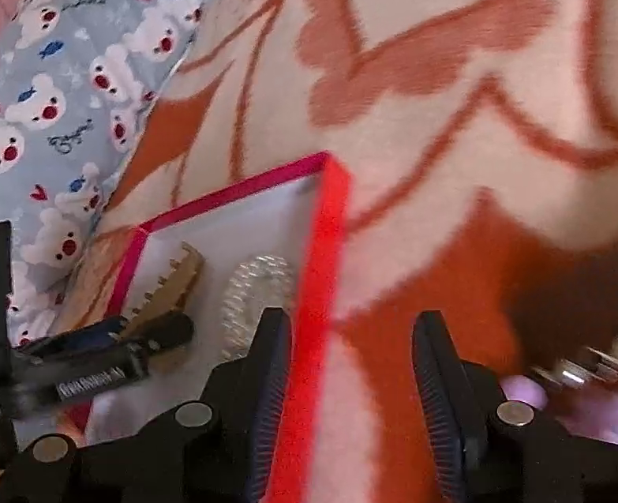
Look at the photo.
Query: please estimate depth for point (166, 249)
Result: Estimated at 39.3 cm.
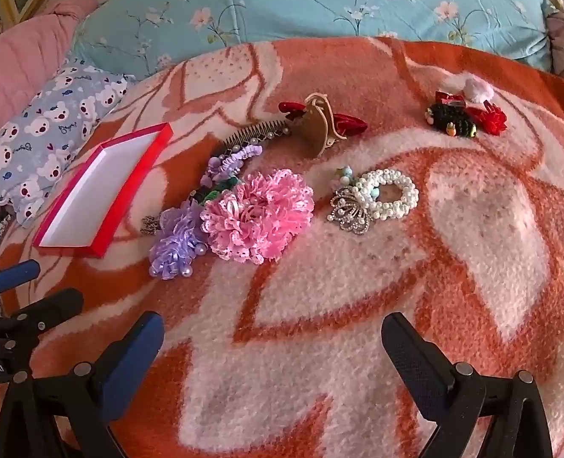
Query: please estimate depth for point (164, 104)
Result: Estimated at 52.9 cm.
